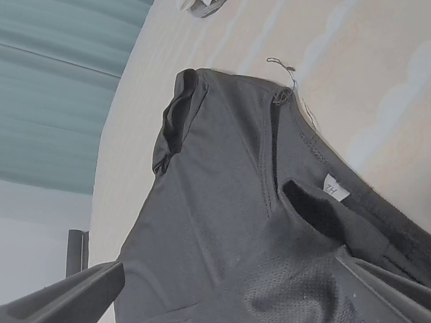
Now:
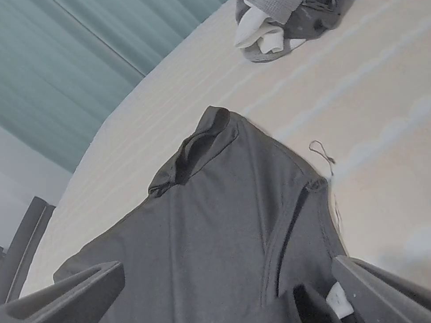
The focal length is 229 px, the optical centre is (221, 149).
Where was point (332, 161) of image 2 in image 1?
[291, 70]
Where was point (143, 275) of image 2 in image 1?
[174, 245]
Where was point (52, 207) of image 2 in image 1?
[87, 232]
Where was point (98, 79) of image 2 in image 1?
[80, 99]
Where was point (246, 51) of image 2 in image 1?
[192, 11]
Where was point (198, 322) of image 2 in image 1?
[226, 262]
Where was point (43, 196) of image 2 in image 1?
[77, 227]
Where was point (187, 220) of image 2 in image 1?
[191, 179]
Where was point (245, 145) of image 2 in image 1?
[216, 92]
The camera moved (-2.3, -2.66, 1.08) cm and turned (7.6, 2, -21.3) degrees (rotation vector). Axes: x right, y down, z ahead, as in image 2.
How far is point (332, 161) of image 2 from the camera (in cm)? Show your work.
Match in image 1: (291, 70)
Lens distortion: too large to triangulate
Depth by eye ~ 17.2 cm
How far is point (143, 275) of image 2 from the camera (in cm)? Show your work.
Match in image 1: (174, 245)
Lens distortion: too large to triangulate
Depth by eye ~ 24.3 cm
